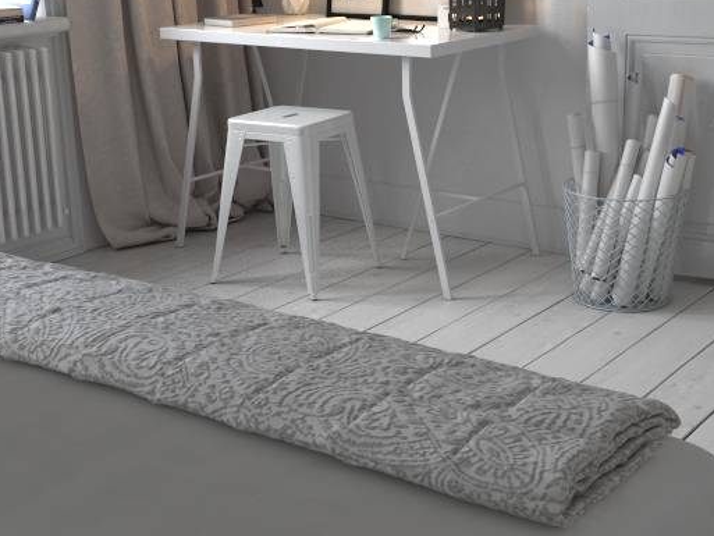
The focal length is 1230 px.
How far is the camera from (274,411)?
1507 millimetres

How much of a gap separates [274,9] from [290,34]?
0.87m

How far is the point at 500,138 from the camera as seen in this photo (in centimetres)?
426

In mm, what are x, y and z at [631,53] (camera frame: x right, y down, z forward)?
(844, -659, 3750)

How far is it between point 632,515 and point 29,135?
9.99 ft

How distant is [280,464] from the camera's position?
1.46m

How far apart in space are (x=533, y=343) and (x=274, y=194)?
1.21 m

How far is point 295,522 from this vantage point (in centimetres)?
133

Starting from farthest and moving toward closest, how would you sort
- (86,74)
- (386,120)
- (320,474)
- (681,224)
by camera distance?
(386,120)
(86,74)
(681,224)
(320,474)

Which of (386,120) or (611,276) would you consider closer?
(611,276)

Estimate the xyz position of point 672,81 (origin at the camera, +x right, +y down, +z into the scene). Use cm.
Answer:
(94, -56, 363)

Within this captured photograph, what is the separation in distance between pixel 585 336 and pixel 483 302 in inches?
16.0

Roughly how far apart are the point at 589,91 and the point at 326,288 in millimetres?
1037

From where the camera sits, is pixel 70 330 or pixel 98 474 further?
pixel 70 330

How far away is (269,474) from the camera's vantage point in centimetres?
143

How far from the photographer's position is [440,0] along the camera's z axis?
4.17 m

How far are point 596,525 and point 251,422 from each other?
0.43 meters

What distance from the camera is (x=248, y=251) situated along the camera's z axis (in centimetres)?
435

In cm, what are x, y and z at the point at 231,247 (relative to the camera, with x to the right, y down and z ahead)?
(-44, -7, 442)

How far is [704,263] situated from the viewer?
382cm

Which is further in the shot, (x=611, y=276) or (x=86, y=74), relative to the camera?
(x=86, y=74)

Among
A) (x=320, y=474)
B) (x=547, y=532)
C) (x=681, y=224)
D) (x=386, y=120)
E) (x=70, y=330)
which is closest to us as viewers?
(x=547, y=532)

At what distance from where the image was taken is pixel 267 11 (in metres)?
4.75
